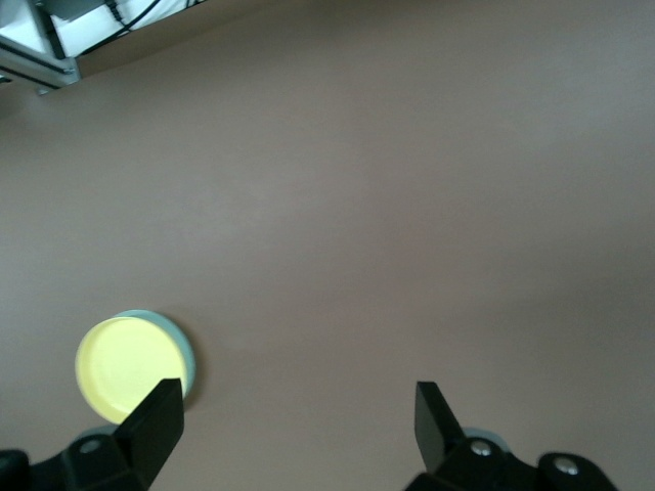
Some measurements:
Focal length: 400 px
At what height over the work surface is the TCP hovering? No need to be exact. The tips are 44 centimetres up.
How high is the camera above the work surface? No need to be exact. The camera is at 60 centimetres.
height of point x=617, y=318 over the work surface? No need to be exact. It's 0 centimetres up.
